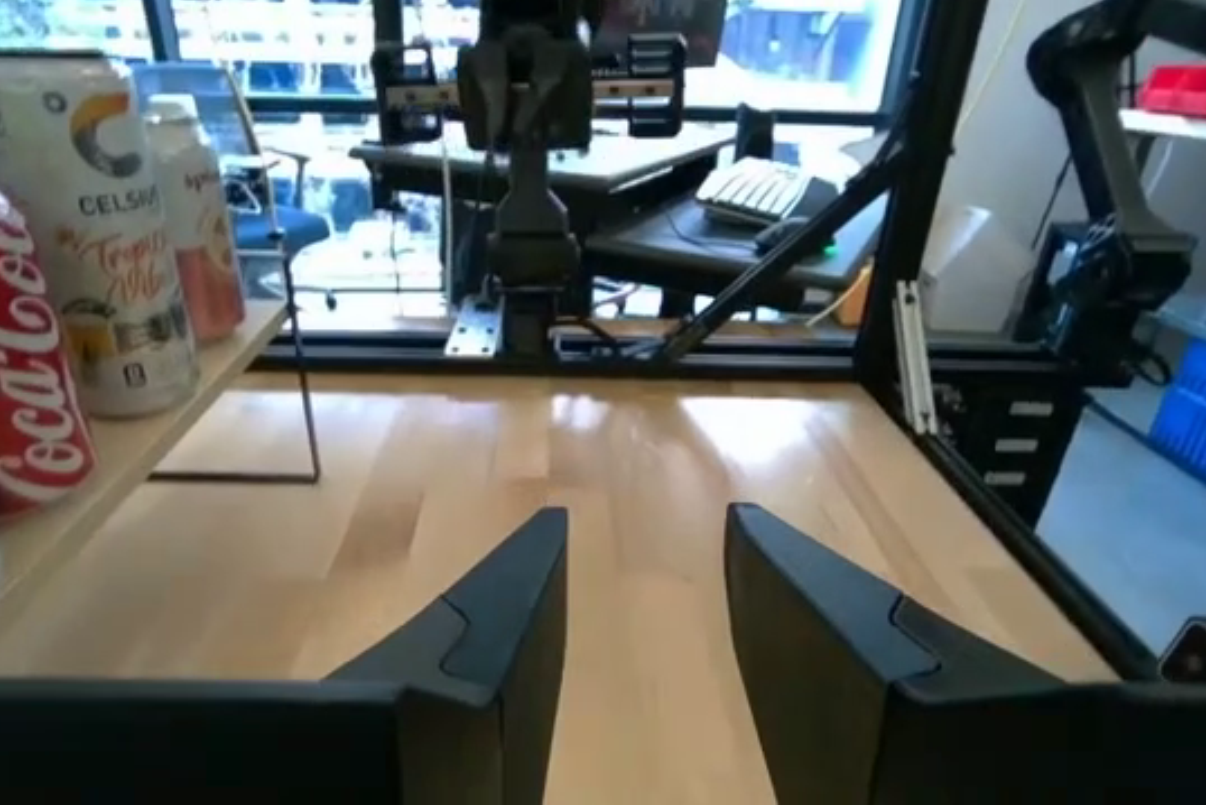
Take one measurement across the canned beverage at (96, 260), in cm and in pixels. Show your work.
True span ~ 15.1 cm
Edges: (42, 53), (136, 413)
Apparent span = sqrt((136 - 42)**2 + (413 - 53)**2) = 372 px
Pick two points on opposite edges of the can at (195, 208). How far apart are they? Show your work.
True span ~ 13.3 cm
Edges: (171, 94), (222, 338)
Apparent span = sqrt((222 - 171)**2 + (338 - 94)**2) = 249 px
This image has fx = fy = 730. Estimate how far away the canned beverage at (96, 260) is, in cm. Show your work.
Depth = focal length * true span / apparent span = 730 * 15.1 / 372 = 29.6 cm
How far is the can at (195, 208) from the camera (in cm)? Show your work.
Depth = focal length * true span / apparent span = 730 * 13.3 / 249 = 39.0 cm
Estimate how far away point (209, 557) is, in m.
0.476
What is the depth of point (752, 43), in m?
3.203
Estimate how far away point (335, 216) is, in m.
3.152
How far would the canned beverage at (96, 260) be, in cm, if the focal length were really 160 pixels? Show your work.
Depth = focal length * true span / apparent span = 160 * 15.1 / 372 = 6.5 cm
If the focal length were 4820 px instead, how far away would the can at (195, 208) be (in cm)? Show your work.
Depth = focal length * true span / apparent span = 4820 * 13.3 / 249 = 257.5 cm
